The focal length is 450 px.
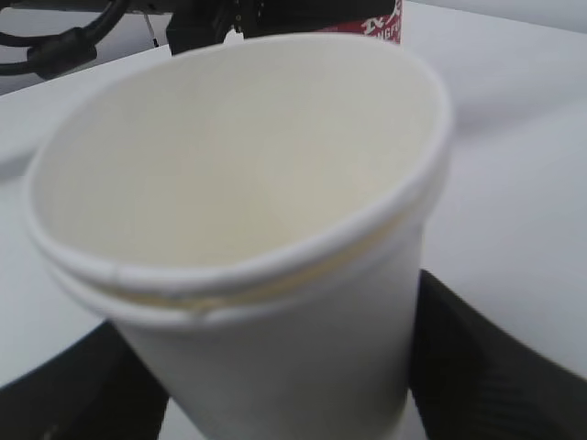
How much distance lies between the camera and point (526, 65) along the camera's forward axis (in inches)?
14.49

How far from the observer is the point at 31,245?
294 mm

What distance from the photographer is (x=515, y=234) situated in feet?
0.710

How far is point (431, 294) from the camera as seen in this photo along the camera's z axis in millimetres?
97

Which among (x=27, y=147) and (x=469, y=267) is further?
(x=27, y=147)

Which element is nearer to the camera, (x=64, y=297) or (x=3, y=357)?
(x=3, y=357)

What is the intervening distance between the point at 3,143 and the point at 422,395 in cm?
50.4

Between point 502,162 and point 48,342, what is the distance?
0.859 feet

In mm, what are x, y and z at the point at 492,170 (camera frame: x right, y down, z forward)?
(114, -19, 262)

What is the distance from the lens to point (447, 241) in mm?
222

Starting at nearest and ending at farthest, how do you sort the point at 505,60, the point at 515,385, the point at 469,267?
the point at 515,385, the point at 469,267, the point at 505,60

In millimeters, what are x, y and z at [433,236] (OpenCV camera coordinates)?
(69, 17, 226)

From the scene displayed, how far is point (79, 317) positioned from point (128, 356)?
0.171m

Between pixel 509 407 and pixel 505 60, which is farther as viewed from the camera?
pixel 505 60

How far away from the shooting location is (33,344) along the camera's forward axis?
22.0 cm

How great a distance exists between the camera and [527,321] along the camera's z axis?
0.581ft

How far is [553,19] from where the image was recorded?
0.428m

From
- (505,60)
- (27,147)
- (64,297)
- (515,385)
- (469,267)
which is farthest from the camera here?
(27,147)

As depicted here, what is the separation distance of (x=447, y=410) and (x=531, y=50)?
1.275ft

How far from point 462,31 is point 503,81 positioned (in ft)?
0.461

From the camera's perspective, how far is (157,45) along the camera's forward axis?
27.48 inches

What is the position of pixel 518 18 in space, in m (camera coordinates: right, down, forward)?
(0.227, -0.188, 0.461)

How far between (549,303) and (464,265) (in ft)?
0.122
